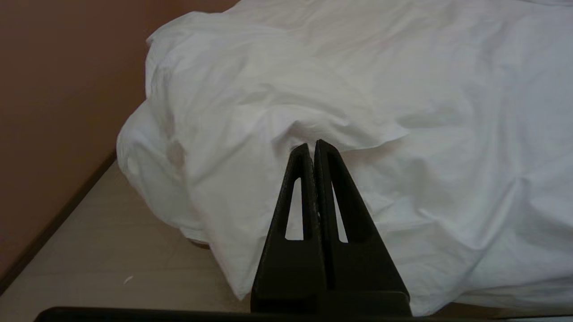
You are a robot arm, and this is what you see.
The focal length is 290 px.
[request] Camera distance of the duvet @ (313, 90), in centimeters? Leave out the unit.
[reply] 36.2
[request] Roughly how far is the duvet @ (313, 90) from the point at (163, 159) in the actual scene, in centimeters? Leave out the unit.
[reply] 33.1
[request] Of the point at (425, 33) and the point at (399, 108), which has the smaller depth?
[reply] point at (399, 108)
[request] What's the distance to the point at (29, 76) from the camera position, in centimeters? Leave out the unit.
[reply] 113.1
